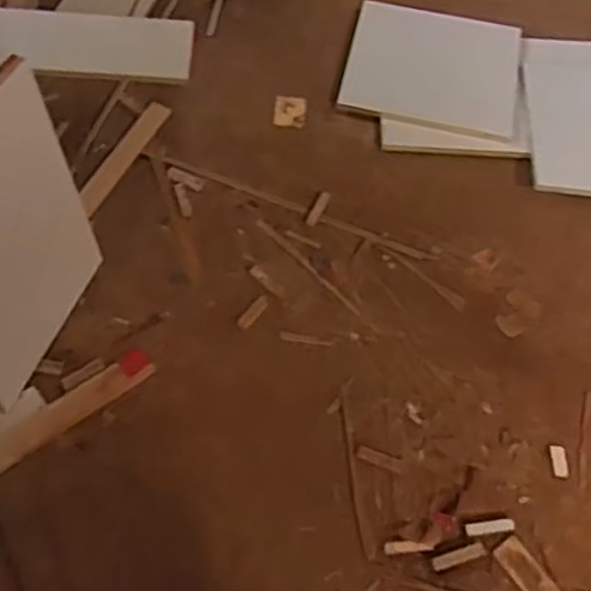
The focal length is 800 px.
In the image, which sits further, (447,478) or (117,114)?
(117,114)

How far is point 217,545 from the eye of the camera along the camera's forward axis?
4.408 feet

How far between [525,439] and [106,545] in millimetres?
731

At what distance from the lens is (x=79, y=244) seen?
1446 mm

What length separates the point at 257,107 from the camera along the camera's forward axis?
1704 mm

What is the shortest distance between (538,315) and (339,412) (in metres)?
0.422

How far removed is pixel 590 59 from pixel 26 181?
1.267 meters

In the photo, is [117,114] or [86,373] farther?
[117,114]

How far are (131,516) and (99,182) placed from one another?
66.8 cm

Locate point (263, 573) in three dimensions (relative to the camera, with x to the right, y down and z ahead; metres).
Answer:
(-0.054, 0.433, 1.323)

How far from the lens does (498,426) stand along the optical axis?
1458 millimetres

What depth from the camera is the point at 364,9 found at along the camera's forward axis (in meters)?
1.779

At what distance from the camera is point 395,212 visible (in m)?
1.634

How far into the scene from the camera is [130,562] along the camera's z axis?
132.7 cm

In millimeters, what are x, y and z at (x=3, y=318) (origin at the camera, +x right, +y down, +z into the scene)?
(-485, 37, 1306)

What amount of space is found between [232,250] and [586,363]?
2.268ft

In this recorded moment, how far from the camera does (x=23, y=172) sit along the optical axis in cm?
125.4

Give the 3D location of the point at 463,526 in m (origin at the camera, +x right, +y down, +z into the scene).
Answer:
(0.269, 0.369, 1.375)

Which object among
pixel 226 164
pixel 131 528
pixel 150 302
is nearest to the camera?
pixel 131 528

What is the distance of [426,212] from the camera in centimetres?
163.4

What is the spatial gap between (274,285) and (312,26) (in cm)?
68.4

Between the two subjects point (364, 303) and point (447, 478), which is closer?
point (447, 478)

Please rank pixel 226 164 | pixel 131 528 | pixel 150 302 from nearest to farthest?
1. pixel 131 528
2. pixel 150 302
3. pixel 226 164
